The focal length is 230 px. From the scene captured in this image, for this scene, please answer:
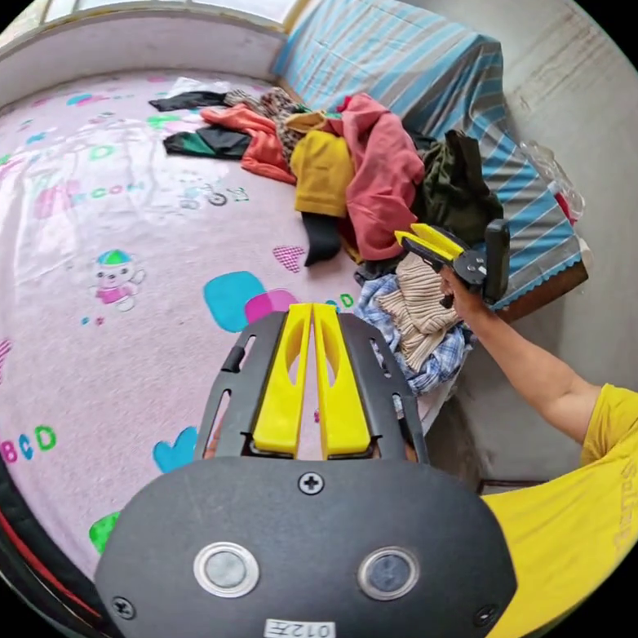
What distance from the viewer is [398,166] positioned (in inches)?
22.74

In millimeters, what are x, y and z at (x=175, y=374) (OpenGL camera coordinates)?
(-260, -104, -361)

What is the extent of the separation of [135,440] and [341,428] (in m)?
0.414

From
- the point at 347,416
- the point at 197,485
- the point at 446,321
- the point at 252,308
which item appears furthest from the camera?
the point at 446,321

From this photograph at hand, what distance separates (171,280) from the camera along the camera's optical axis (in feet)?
1.375

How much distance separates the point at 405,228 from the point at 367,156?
0.801 feet

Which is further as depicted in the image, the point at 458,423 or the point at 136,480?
the point at 458,423

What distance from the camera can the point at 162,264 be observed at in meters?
0.419

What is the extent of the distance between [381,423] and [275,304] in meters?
0.482

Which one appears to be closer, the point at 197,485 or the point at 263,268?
the point at 197,485

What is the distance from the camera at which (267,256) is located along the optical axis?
1.881ft

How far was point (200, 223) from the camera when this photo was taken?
0.506 metres

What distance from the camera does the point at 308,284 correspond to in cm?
60.9

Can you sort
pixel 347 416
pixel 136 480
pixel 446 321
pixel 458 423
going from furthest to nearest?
pixel 458 423
pixel 446 321
pixel 136 480
pixel 347 416

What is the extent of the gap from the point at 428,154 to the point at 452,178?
0.135m

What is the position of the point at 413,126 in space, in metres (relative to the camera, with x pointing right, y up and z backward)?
(0.475, 0.916, -0.819)

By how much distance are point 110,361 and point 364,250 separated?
68.7 cm

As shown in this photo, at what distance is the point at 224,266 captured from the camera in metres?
0.500

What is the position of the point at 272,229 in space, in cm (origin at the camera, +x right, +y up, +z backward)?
(-13.3, 25.8, -62.1)

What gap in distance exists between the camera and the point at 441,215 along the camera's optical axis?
0.786 m

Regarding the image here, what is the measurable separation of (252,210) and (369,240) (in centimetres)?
35.5

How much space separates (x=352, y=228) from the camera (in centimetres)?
70.2

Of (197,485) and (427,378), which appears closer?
(197,485)
